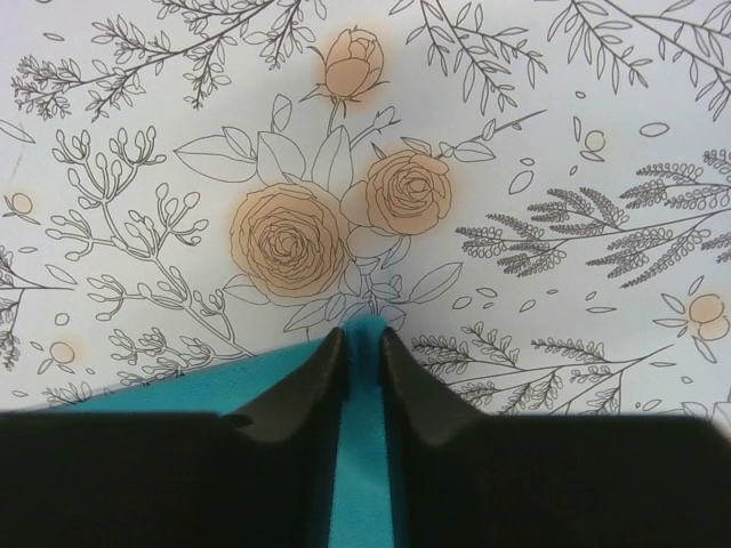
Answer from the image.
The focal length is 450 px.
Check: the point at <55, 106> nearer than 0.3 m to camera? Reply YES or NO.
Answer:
YES.
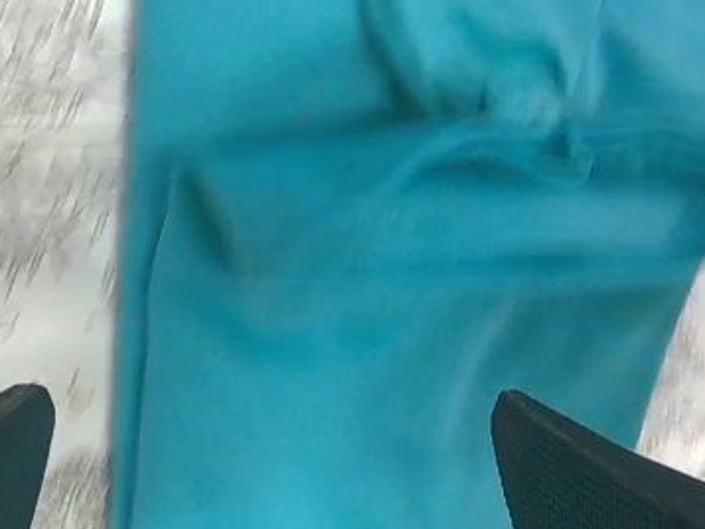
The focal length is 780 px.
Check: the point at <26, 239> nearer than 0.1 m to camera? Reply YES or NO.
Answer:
NO.
